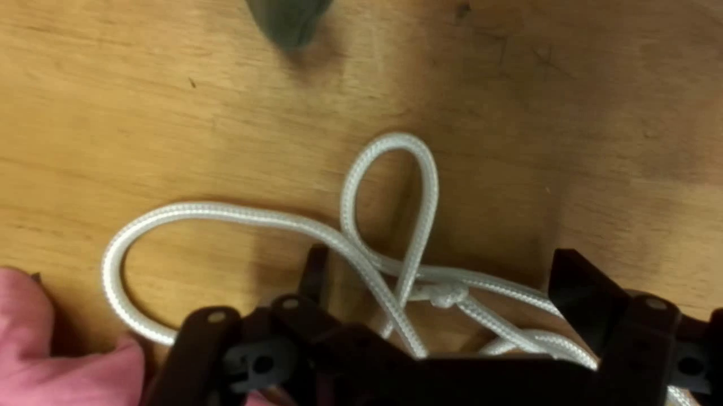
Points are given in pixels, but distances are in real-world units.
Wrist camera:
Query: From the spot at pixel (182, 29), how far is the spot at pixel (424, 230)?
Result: 11.5 centimetres.
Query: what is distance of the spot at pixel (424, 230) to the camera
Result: 15.9 centimetres.
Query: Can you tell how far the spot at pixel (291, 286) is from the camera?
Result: 16.5 centimetres.
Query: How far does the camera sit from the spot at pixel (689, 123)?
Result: 16.0 centimetres.
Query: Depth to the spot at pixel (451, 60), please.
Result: 15.3 centimetres.
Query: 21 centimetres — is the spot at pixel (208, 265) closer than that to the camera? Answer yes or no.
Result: Yes.
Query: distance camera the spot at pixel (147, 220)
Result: 15.5 centimetres.
